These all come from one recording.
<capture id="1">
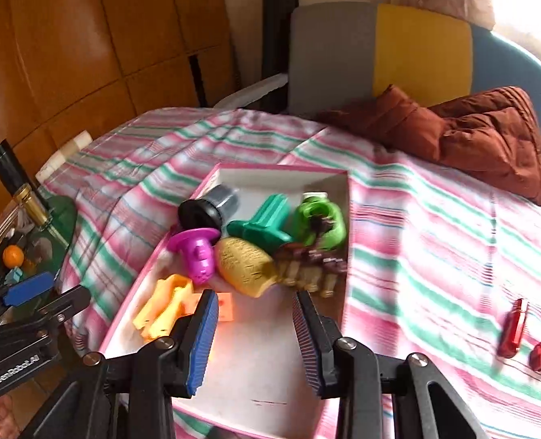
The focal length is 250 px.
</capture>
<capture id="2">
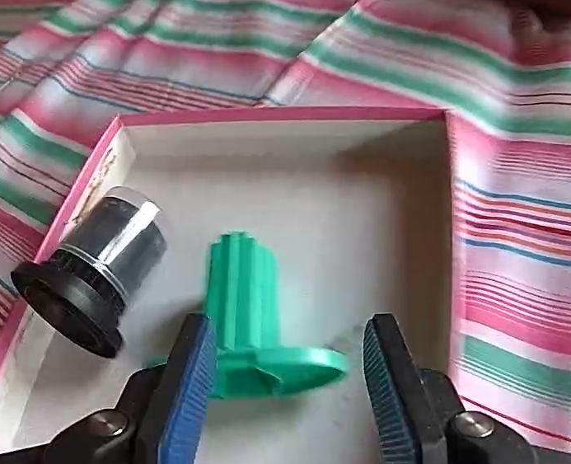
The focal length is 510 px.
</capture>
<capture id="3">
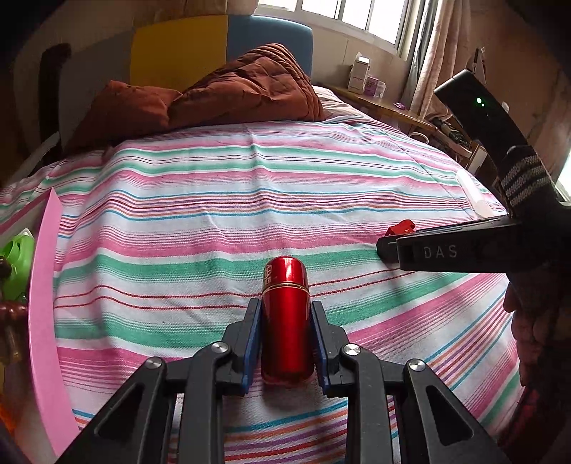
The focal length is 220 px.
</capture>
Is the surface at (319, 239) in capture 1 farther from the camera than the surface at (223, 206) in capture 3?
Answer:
yes
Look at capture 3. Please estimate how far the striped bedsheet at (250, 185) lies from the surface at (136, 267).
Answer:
approximately 0.128 m
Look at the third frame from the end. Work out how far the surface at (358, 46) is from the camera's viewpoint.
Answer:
approximately 0.730 m
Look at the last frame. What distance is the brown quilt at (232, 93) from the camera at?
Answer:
approximately 0.281 m
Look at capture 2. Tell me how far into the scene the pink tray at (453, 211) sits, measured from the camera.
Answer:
approximately 0.192 m
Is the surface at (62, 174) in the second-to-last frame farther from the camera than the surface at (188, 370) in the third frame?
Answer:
yes
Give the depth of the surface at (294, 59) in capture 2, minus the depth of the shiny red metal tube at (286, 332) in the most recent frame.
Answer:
0.227 m
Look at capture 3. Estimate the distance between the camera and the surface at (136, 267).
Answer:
approximately 0.123 m
